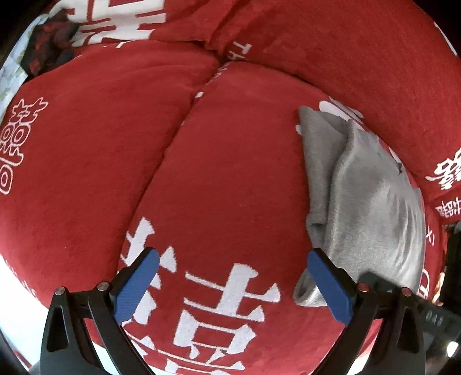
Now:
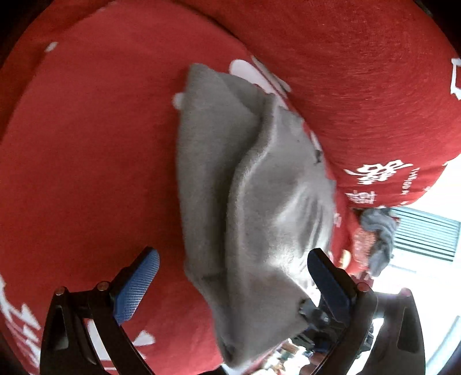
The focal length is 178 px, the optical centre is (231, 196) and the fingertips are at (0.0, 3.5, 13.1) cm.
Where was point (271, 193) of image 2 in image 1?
[361, 183]
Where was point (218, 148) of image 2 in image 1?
[326, 153]
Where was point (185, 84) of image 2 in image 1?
[299, 119]
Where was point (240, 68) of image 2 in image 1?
[325, 107]
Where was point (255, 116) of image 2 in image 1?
[343, 135]
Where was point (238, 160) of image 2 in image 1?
[336, 160]
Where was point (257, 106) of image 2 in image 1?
[343, 129]
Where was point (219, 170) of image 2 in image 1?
[330, 167]
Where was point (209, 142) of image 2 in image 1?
[321, 150]
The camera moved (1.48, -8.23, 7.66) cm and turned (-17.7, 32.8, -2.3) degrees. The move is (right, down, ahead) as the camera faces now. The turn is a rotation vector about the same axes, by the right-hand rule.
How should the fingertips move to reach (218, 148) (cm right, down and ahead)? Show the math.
Match in image 1: (326, 153)
Lens distortion: large, but it has little effect on this depth
Corrected for the turn = (326, 153) rotated by (17.7, -32.8, 2.3) degrees = (223, 99)
Parallax in y = 99 - 148 = -49 px
Pixels from centre = 99 - 196 = -97 px
Depth = (focal length × move down - pixels from centre × move ahead) / parallax = (178 × (-8.23) - (-97) × 7.66) / (-49) = (-1464.94 - (-743.02)) / (-49) = -721.92 / (-49) = 14.7 cm
Right of the camera = (x - centre x) × depth / focal length = (218 - 231) × 14.7 / 178 = -1.1 cm
Down from the camera = (y - centre y) × depth / focal length = (148 - 196) × 14.7 / 178 = -4.0 cm
From the fingertips = (right, down, depth) - fingertips = (-1.1, -4.0, 14.7) - (0.0, 3.5, 13.1) = (-1.1, -7.5, 1.6) cm
If I closed now, would that point be between the fingertips? no
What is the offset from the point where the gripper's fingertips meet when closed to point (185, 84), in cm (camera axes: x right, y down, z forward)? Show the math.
Match in image 1: (299, 119)
Lens distortion: too large to triangulate
Depth by eye ≈ 12.8 cm
Right of the camera ≈ -4.0 cm
Down from the camera ≈ -9.6 cm
From the fingertips = (right, down, depth) - fingertips = (-4.0, -9.6, 12.8) - (0.0, 3.5, 13.1) = (-4.0, -13.1, -0.3) cm
If I closed now, would that point be between the fingertips? no
